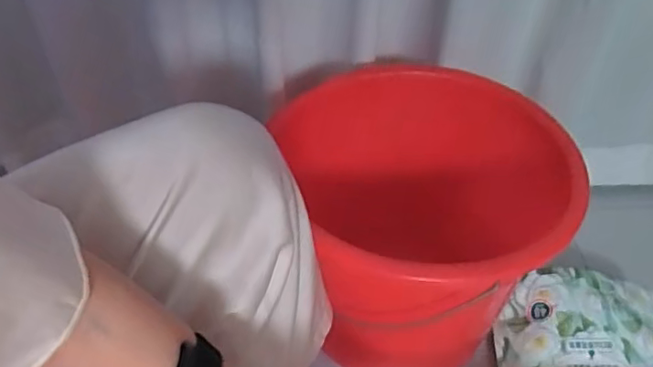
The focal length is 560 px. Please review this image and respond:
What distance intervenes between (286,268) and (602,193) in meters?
0.695

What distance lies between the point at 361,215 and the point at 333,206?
0.041 metres

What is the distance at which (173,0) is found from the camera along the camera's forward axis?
0.752m

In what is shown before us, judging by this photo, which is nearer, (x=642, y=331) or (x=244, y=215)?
(x=244, y=215)

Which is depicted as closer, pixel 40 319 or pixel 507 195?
pixel 40 319

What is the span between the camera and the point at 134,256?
1.080 ft

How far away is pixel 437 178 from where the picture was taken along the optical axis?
2.431 feet

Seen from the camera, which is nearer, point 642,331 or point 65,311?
point 65,311

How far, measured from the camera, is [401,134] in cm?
71.6

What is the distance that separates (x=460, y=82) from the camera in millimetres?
670

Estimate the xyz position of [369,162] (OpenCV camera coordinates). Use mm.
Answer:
(56, -27, 741)

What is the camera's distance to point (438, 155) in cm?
72.7

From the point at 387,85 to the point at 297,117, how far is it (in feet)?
0.375

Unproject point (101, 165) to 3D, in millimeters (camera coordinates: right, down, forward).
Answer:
(-133, -11, 331)

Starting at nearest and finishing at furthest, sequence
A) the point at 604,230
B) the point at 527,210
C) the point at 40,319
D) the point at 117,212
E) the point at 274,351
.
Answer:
the point at 40,319 < the point at 117,212 < the point at 274,351 < the point at 527,210 < the point at 604,230

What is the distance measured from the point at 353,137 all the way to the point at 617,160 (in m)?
0.488

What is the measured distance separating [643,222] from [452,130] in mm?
455

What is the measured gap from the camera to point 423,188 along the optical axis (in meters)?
0.750

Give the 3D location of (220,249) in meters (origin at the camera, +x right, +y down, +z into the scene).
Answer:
(-0.067, 0.042, 0.355)

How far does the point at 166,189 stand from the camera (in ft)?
1.079

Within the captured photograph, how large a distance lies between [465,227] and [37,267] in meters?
0.614

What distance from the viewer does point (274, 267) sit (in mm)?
380

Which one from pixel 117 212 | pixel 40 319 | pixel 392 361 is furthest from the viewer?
pixel 392 361
